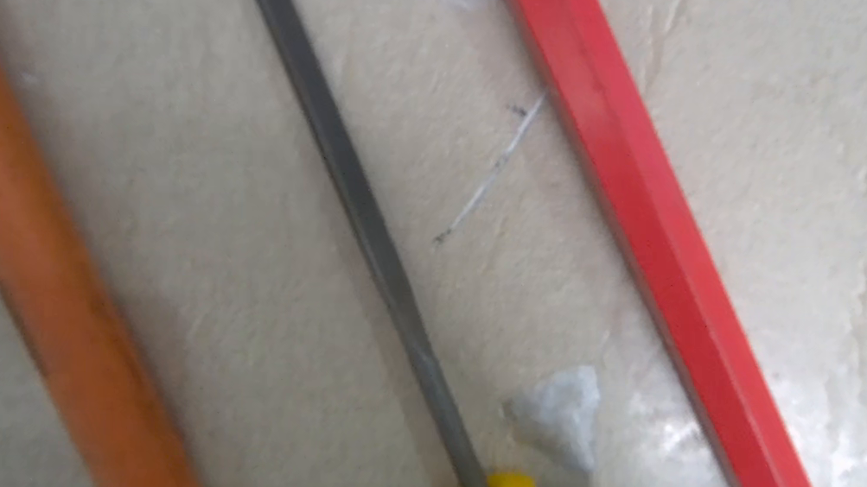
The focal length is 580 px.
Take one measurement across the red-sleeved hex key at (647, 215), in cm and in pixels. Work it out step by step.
Physical size ~ 1.1 cm
Edge pixels: (615, 230), (685, 199)
Apparent size = sqrt((685 - 615)**2 + (230 - 199)**2) = 77 px
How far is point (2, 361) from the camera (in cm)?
9.0
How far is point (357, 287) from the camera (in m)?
0.090
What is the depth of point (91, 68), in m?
0.085
